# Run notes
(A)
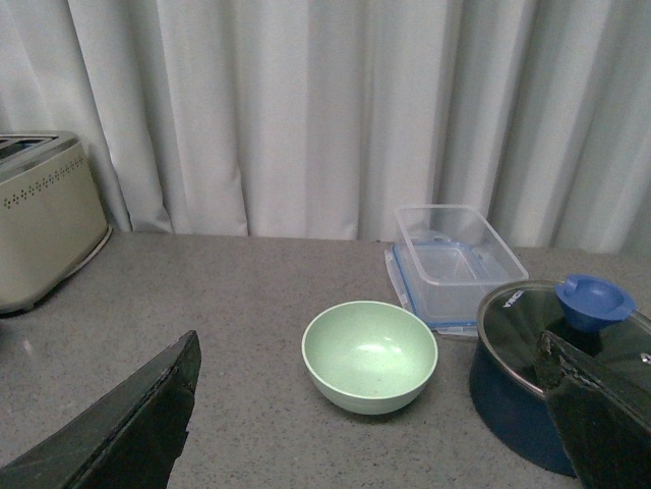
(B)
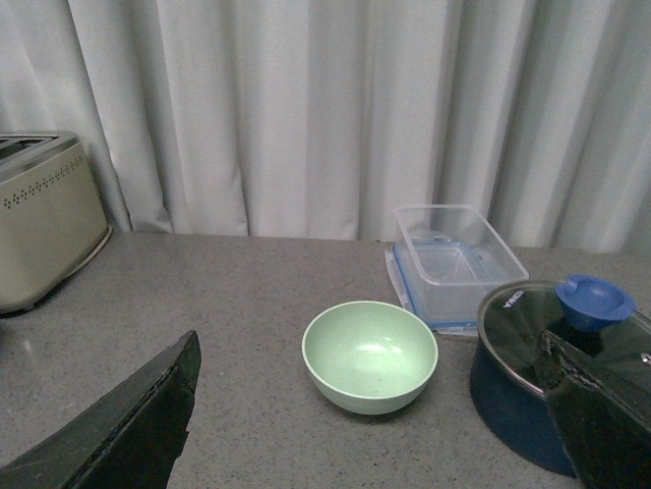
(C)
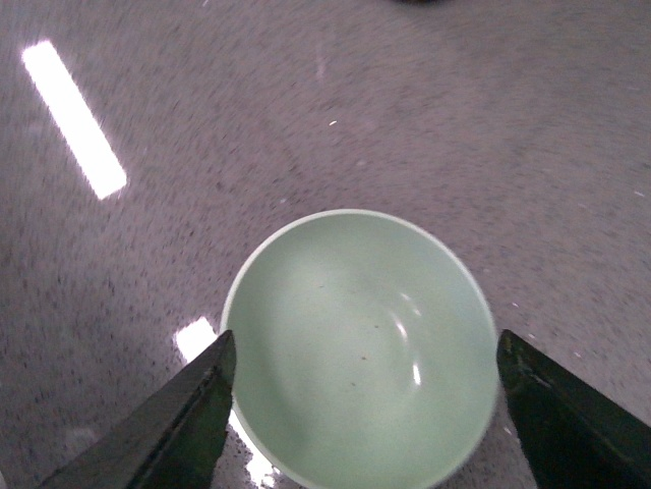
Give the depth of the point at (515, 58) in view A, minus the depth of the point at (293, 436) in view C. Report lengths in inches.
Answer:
13.5 in
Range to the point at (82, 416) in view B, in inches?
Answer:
2.8 in
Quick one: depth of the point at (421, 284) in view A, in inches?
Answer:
19.1 in
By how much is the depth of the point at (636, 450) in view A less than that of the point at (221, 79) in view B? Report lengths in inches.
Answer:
20.0 in
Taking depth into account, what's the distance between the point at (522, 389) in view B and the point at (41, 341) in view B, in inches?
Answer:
21.3 in
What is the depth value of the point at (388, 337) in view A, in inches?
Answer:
18.0 in
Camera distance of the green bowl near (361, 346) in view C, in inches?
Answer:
9.3 in
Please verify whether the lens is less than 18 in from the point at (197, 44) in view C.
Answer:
yes
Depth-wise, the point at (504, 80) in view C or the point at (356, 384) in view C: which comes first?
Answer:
the point at (356, 384) in view C
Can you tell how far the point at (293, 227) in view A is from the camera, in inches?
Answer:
27.8 in
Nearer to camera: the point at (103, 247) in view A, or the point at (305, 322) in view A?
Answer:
the point at (305, 322) in view A
